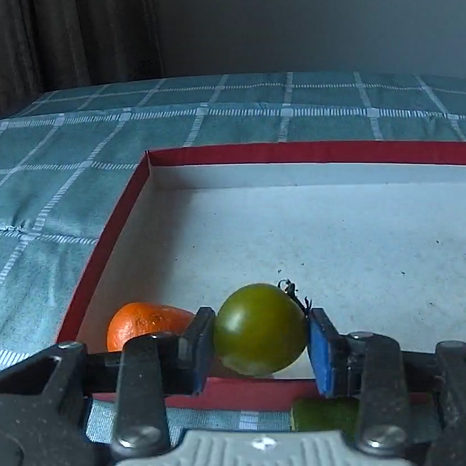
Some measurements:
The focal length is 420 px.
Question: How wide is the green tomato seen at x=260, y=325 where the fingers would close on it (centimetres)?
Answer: 2.8 centimetres

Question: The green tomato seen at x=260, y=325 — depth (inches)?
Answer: 4.7 inches

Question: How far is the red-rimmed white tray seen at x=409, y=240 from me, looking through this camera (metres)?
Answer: 0.263 metres

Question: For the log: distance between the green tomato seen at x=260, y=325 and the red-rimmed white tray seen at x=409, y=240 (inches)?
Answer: 6.8 inches

